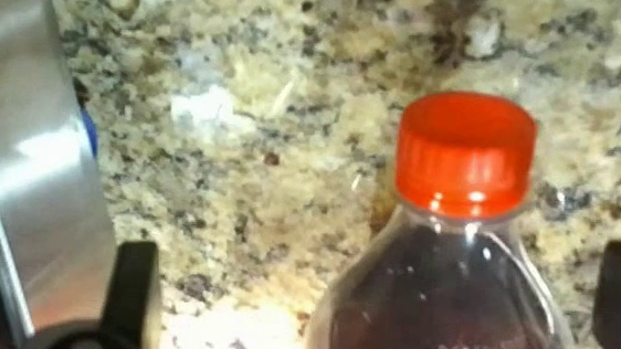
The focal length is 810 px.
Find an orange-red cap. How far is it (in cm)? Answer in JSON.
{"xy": [464, 128], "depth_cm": 17.3}
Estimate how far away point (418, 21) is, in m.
0.206
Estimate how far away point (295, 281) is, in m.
0.263
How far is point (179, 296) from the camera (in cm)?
28.2
